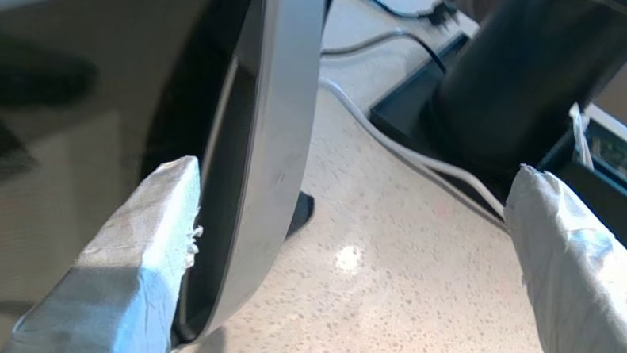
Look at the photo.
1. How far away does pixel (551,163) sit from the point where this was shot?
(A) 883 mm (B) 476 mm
(B)
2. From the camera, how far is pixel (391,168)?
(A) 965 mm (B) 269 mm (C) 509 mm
(C)
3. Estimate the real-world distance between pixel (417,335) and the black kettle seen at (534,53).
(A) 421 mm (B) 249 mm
(B)
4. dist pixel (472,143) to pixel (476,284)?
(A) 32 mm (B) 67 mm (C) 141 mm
(C)
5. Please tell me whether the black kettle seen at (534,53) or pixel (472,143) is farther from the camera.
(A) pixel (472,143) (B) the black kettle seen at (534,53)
(A)
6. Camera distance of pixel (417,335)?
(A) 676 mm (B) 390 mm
(B)
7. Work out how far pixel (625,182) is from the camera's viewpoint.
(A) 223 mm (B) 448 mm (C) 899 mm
(B)
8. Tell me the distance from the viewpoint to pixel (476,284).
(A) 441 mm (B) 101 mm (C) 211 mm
(A)
